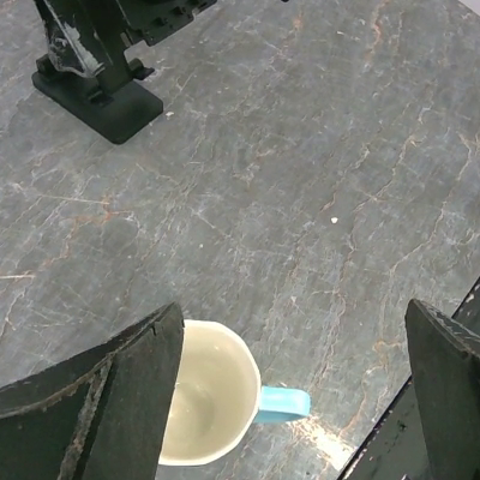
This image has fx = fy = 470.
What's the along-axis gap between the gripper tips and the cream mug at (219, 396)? 2.2 inches
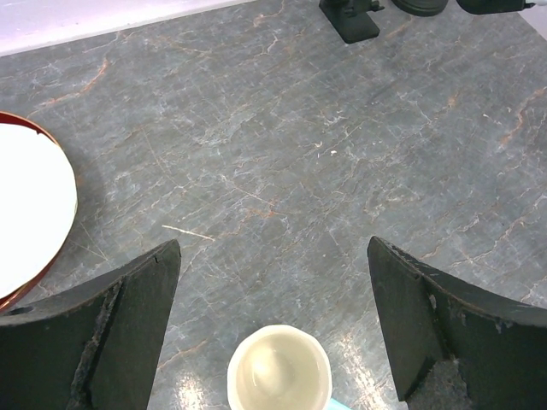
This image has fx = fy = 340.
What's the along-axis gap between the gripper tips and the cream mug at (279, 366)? 0.5 inches
